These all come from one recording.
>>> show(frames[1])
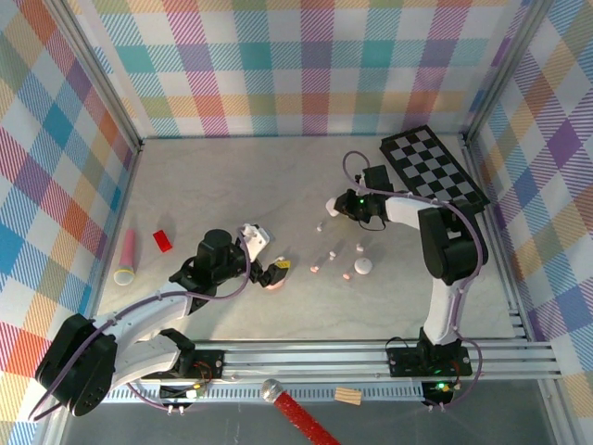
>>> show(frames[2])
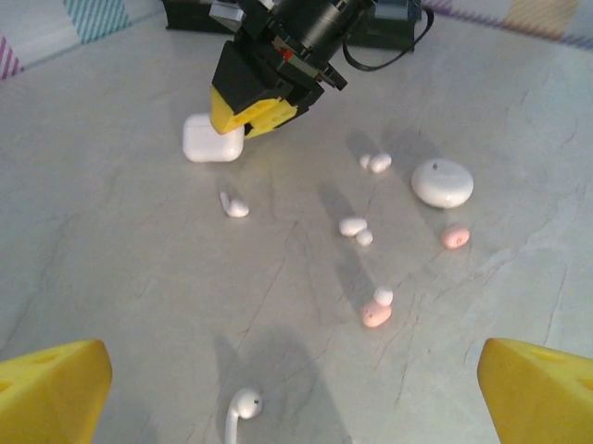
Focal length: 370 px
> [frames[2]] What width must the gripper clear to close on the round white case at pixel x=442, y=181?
0.048 metres
